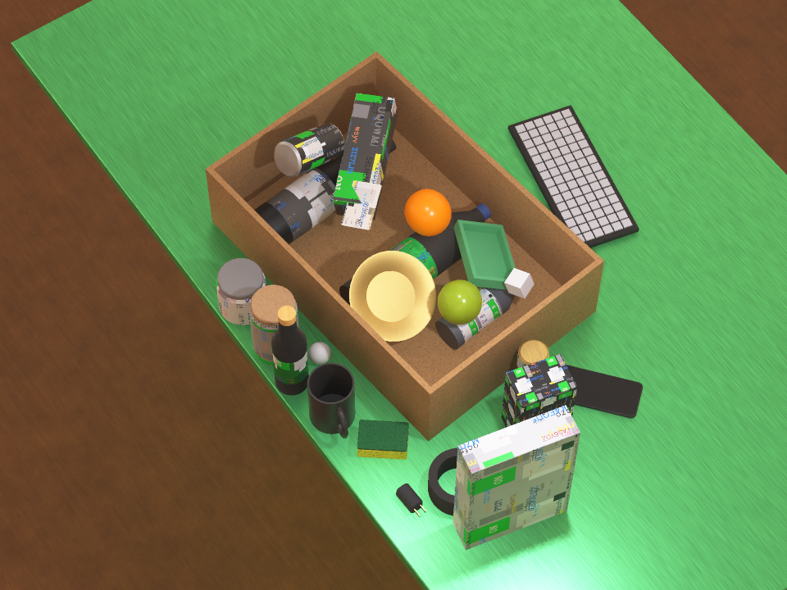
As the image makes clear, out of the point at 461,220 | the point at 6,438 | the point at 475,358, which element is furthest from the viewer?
the point at 6,438

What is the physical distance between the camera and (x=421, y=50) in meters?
4.089

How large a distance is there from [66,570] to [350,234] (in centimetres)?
112.5

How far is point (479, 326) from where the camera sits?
3.717 meters

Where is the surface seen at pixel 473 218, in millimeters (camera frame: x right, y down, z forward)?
(144, -138, 3807)

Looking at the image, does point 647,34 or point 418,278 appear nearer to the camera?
point 418,278

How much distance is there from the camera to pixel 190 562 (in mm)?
4508

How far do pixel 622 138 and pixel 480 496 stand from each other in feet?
2.980

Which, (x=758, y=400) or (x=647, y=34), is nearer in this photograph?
(x=758, y=400)

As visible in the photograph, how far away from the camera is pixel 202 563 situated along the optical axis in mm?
4507

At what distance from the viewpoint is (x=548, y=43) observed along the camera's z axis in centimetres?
410.0

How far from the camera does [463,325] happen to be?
3.700 m

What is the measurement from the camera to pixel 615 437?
11.988ft

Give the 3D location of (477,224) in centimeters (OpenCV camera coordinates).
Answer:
(15.0, -12.5, 376.4)

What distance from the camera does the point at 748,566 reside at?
11.580 feet

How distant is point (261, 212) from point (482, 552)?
0.738 metres

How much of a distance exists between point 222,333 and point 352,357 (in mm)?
1137
